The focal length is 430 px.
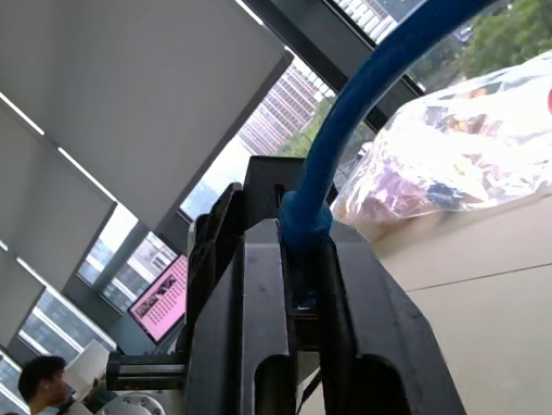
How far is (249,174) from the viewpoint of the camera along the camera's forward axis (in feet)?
0.53

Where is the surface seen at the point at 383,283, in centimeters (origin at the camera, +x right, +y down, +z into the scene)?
(1.7, 1.2, 7.0)

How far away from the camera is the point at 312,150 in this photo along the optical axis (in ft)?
0.24

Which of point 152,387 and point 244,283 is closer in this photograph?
point 244,283

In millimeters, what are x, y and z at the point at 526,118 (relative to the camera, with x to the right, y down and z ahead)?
(277, -98, 480)

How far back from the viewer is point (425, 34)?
0.06 meters

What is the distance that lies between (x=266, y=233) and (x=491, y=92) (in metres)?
0.56

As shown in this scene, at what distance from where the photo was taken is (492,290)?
0.36 meters

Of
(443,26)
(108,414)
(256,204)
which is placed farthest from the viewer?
(108,414)

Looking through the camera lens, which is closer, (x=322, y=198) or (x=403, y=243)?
(x=322, y=198)

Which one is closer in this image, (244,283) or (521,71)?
(244,283)

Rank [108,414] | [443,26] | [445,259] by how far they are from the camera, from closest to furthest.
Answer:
[443,26] → [108,414] → [445,259]

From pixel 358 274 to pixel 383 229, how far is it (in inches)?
21.09

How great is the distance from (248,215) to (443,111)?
1.696ft

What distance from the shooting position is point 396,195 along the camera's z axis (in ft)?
1.83

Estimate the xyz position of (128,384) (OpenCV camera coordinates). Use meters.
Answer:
(-0.054, 0.065, 0.155)

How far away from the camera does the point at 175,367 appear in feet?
0.52

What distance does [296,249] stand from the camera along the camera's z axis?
0.271ft

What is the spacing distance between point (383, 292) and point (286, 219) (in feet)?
0.07

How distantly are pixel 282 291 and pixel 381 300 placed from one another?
15mm

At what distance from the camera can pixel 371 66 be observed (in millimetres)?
66

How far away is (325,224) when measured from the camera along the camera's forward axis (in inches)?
3.18

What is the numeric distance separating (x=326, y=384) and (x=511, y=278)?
1.128 ft
